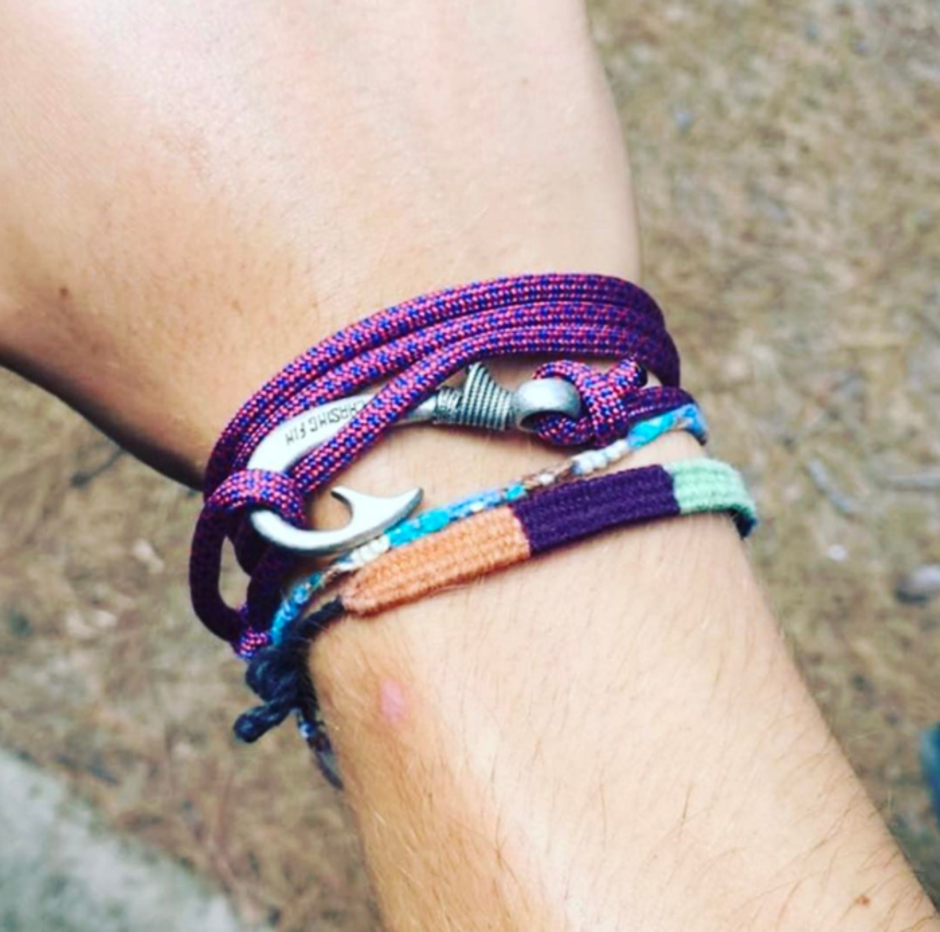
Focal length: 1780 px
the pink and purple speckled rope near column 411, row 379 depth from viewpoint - 224 mm
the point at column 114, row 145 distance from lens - 245 mm
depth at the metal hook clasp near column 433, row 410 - 225 mm
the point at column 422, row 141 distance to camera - 251 mm
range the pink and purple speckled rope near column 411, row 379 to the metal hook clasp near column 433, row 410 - 5 mm
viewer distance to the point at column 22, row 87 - 249 mm
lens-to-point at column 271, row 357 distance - 237 mm
